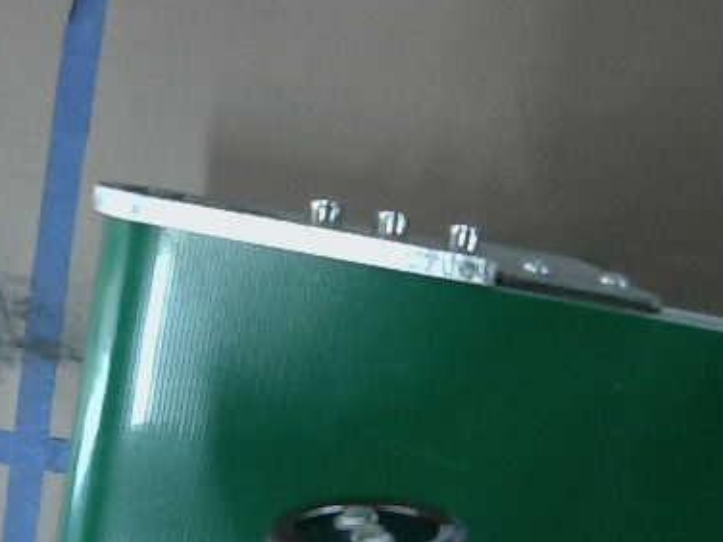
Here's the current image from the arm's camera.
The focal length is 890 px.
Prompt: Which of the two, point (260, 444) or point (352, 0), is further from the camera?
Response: Point (352, 0).

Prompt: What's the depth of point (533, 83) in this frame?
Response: 242 mm.

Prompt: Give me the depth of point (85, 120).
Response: 242 mm.

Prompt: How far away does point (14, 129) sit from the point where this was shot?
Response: 242 mm.

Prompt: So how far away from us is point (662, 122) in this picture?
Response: 244 mm.

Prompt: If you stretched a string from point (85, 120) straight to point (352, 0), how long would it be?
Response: 79 mm.

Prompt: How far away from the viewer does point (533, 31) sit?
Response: 241 mm.

